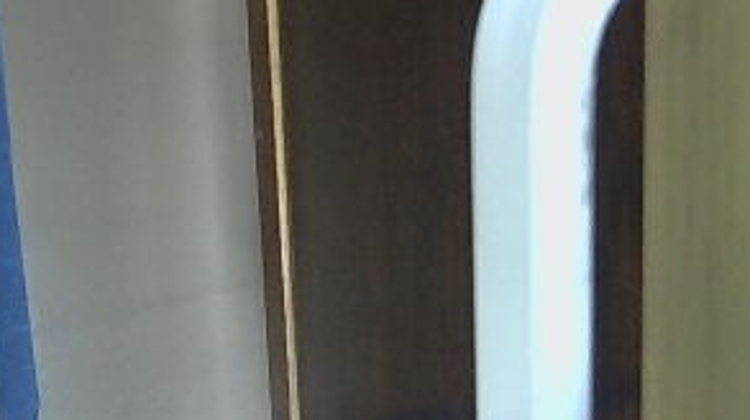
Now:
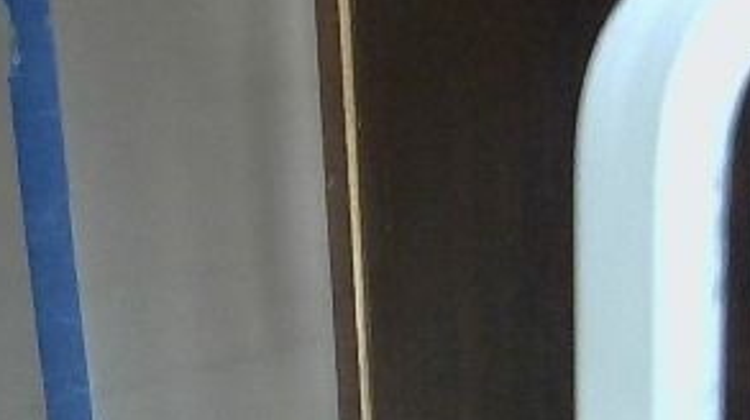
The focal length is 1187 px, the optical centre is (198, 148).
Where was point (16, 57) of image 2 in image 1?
out of view
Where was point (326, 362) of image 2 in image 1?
[255, 304]
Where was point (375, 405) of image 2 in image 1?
[298, 343]
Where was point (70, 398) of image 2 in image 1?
[12, 335]
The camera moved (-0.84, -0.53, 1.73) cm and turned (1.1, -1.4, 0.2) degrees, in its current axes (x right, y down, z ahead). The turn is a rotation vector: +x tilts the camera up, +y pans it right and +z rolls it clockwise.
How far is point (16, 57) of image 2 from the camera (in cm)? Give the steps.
Match in image 1: out of view, so can't triangulate
Depth ≈ 24.3 cm
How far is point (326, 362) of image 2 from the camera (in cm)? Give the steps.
Match in image 1: (255, 304)
Lens distortion: small
Without the rotation = (255, 304) rotated by (-1.1, 1.4, -0.2) degrees = (285, 327)
Disparity in x = 285 − 326 = -41 px
Pixels from centre = 285 − 198 = 87 px
Depth = (focal length × move right − pixels from centre × move ahead) ÷ disparity = (1187 × (-0.84) − 87 × 1.73) ÷ (-41) = (-997.08 − 150.51) ÷ (-41) = -1147.59 ÷ (-41) = 28.0 cm
